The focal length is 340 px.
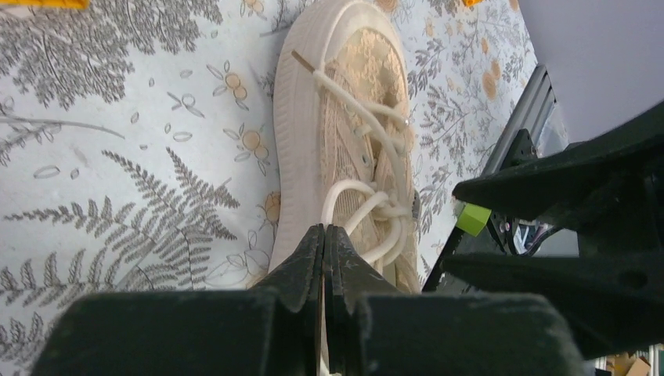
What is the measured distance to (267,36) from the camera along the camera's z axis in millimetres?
222

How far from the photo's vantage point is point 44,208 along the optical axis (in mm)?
139

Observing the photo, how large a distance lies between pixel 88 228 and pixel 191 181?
0.051 meters

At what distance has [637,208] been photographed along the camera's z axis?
0.539 feet

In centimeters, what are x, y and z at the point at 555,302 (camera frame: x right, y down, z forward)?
(10.2, 5.1, 15.3)

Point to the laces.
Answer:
(348, 184)

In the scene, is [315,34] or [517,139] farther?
[517,139]

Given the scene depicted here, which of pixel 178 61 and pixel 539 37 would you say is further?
pixel 539 37

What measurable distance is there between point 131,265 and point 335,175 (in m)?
0.108

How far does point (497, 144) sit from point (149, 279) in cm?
44.9

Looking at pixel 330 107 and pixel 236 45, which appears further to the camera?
pixel 236 45

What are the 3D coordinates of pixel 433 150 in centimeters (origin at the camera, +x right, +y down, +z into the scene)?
(10.1, -4.2, 34.2)

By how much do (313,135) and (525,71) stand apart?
20.51 inches

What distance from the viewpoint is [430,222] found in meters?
0.326

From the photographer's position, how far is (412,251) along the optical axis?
7.43 inches

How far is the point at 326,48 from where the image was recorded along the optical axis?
0.190 meters

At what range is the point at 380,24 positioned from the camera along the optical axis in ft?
0.714

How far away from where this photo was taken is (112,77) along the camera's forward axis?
16.1 centimetres
